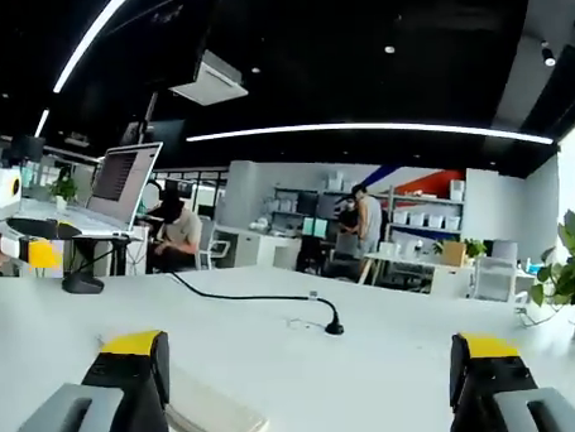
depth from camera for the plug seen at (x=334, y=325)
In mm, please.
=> 472 mm.
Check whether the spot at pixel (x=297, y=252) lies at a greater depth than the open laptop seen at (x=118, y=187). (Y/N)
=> Y.
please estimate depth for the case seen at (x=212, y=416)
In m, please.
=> 0.177 m.
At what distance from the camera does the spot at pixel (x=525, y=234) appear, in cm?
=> 307.8 cm.
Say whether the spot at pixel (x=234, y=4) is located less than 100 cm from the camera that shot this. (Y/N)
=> N.
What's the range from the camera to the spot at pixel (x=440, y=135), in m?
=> 3.731 m.
